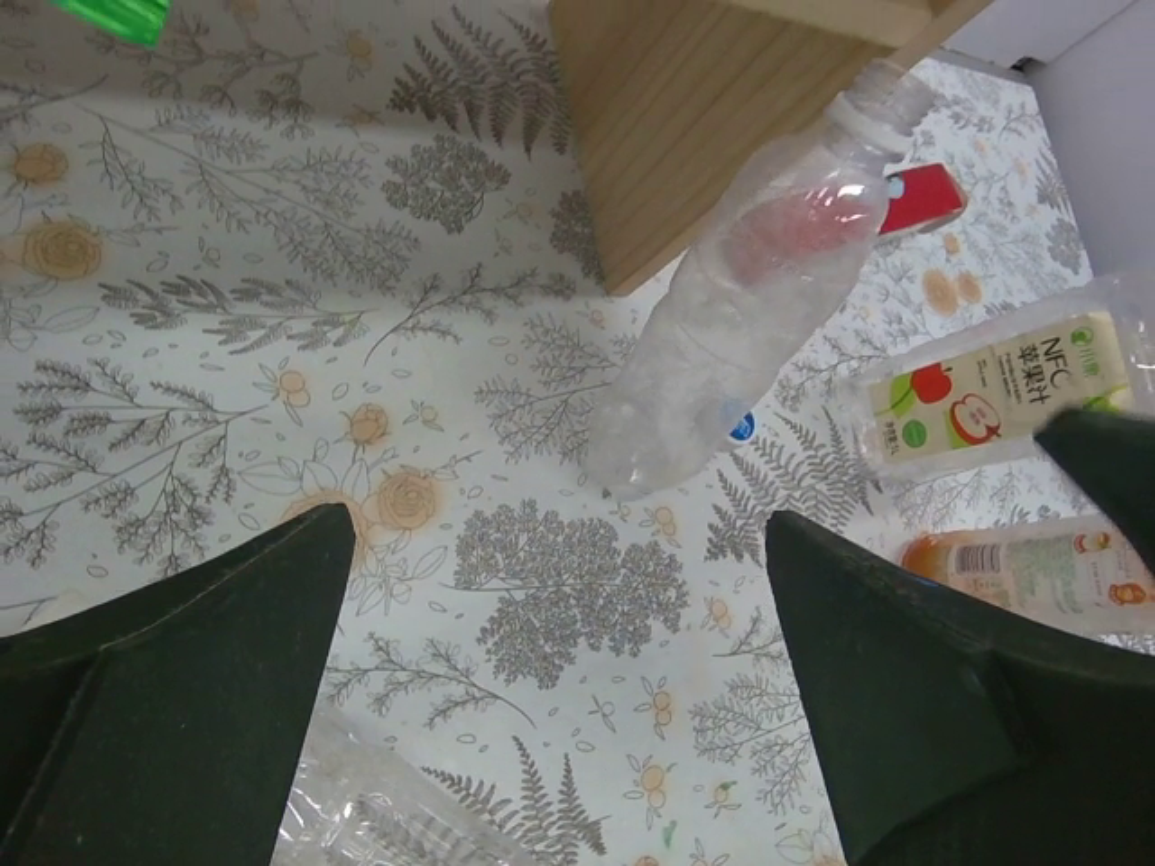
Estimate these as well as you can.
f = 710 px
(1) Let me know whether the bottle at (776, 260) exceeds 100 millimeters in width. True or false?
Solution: False.
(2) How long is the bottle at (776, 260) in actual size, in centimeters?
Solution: 22.6
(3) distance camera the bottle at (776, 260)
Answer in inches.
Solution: 10.1
